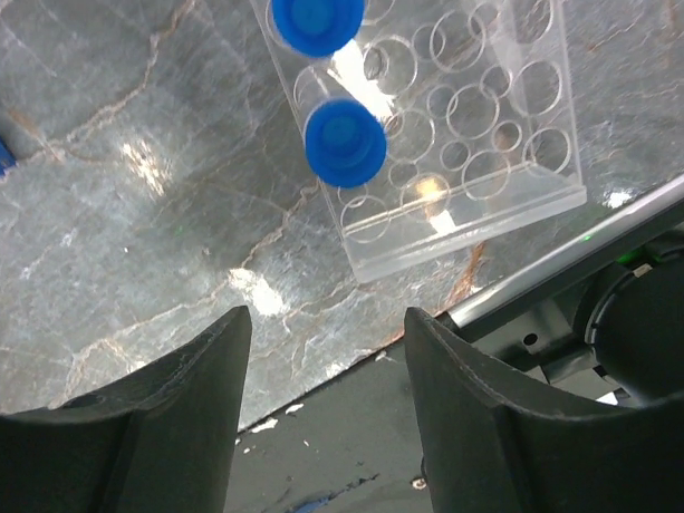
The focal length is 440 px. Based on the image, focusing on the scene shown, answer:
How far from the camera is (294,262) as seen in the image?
0.557 feet

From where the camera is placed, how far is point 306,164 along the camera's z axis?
0.154 meters

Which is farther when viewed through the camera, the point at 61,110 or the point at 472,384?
the point at 61,110

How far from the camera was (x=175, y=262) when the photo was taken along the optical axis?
16.3 cm

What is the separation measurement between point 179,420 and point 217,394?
25 mm

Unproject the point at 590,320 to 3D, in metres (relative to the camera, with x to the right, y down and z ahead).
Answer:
(0.102, 0.026, 0.180)

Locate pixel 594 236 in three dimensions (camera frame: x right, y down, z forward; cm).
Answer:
(10.4, -0.8, 18.1)

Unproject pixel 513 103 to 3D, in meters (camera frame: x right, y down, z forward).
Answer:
(0.061, -0.054, 0.154)

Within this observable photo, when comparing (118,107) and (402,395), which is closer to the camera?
(118,107)

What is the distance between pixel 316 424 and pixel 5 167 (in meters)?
0.159

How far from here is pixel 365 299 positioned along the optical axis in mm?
181

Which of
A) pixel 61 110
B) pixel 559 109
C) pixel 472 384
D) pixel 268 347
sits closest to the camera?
pixel 472 384

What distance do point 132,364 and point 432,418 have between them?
130 millimetres

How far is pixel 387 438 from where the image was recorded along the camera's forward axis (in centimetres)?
21.3

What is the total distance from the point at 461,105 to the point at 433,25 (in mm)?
28

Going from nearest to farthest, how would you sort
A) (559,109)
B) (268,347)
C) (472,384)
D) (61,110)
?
(472,384) → (61,110) → (559,109) → (268,347)

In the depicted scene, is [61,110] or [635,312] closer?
[61,110]

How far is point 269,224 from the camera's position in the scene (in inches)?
6.38

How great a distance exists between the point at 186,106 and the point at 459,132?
0.094m

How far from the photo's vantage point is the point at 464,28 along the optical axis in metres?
0.142

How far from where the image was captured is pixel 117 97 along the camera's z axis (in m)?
0.137

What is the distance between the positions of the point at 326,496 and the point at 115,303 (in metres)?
0.145

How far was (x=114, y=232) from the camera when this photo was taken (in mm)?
156
